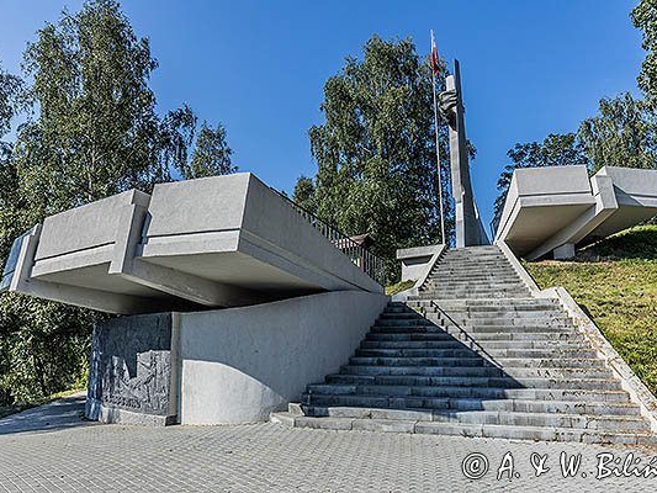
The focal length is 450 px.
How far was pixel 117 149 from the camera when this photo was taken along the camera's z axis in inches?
555

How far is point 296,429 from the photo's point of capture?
6759 mm

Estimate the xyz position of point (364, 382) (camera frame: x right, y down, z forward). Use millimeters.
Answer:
(634, 2395, 7913)

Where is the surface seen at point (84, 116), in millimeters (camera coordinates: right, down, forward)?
(-7118, -3801, 13436)

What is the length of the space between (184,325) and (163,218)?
235 centimetres

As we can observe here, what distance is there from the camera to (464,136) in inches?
903

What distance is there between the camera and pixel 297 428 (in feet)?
22.5

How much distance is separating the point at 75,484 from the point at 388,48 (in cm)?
2686

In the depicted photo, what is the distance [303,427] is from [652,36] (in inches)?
669

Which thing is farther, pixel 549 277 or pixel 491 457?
pixel 549 277

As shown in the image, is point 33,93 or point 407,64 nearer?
point 33,93

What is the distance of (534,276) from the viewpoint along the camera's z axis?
1399 centimetres

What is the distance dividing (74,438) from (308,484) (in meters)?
4.75

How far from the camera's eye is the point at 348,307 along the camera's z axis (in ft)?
30.4

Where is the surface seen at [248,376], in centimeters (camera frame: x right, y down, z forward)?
(-133, 217, 758)

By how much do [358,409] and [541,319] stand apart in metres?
4.48

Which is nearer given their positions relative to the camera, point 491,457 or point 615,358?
point 491,457

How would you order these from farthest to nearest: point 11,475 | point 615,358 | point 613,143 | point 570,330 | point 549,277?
point 613,143
point 549,277
point 570,330
point 615,358
point 11,475

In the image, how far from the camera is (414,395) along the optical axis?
7.16 metres

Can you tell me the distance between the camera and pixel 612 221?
15.4 meters

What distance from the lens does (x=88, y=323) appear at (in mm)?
13337

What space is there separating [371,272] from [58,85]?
11311 millimetres

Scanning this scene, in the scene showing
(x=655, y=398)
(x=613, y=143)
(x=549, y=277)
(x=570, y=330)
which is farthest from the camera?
(x=613, y=143)
